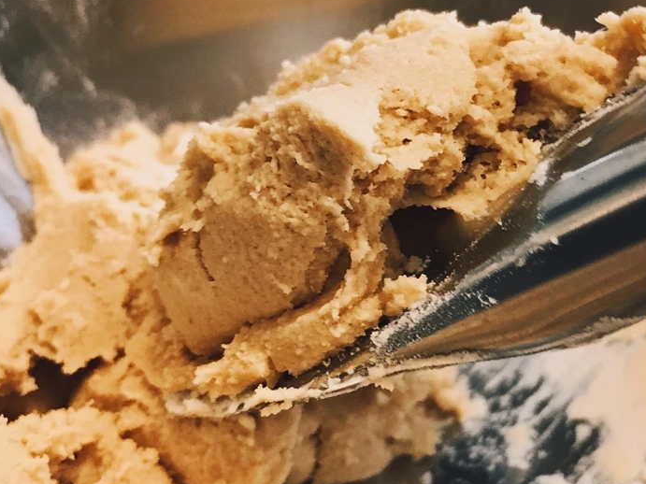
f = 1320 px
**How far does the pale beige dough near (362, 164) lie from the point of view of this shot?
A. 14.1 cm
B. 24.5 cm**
B. 24.5 cm

